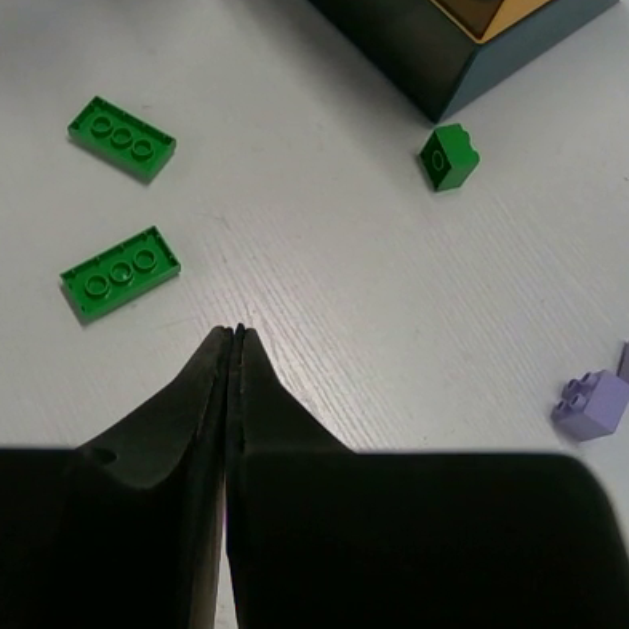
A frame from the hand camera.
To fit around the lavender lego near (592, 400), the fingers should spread 1.4 inches.
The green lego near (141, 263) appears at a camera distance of 14.9 inches.
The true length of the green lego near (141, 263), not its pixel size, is 2.5 inches.
